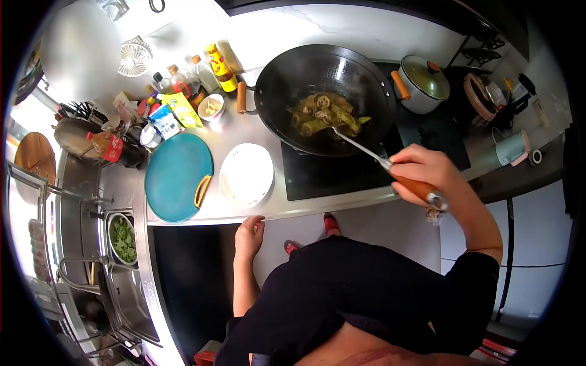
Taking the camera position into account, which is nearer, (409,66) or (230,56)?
(409,66)

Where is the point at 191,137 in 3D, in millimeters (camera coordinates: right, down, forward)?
(-413, -140, 692)

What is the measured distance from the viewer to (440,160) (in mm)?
190

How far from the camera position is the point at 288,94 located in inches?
21.90

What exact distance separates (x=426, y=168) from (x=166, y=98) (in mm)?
780

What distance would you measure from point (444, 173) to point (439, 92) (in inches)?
20.98

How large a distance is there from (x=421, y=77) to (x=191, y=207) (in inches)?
36.41

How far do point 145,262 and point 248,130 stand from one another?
72.3 cm

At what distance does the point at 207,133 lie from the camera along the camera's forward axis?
2.288ft

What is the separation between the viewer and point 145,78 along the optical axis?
0.530 metres

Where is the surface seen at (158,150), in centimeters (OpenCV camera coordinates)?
(-59.3, -9.2, 68.0)

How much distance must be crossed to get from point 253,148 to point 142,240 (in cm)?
62.5

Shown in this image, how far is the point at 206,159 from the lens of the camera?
644 millimetres

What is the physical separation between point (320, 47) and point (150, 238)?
1.002 metres

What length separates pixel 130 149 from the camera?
600mm

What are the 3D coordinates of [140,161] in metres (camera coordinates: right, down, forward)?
(-0.726, -0.047, 0.687)

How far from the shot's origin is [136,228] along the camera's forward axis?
58.6 centimetres

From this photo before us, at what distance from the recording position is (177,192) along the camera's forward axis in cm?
61.3

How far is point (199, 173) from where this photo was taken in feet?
2.061
